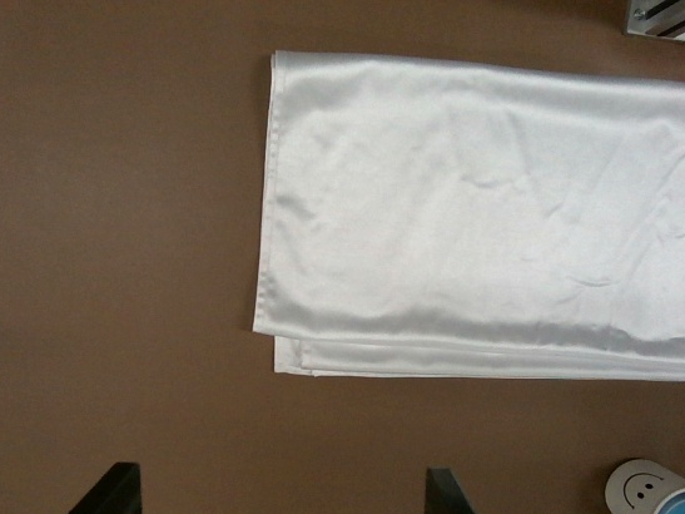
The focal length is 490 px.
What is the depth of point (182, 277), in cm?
55.2
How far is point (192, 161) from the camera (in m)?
0.538
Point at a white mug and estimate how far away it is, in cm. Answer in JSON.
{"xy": [654, 502], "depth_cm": 55.9}
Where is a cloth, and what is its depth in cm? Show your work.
Location: (473, 220)
Edge pixels: (481, 377), (495, 66)
Size in pixels = sqrt((495 - 481)^2 + (377 - 66)^2) = 311 px
Actual size: about 35.9 cm
Depth = focal length * actual size / size in pixels = 490 * 35.9 / 311 = 56.6 cm
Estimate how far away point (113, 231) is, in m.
0.540
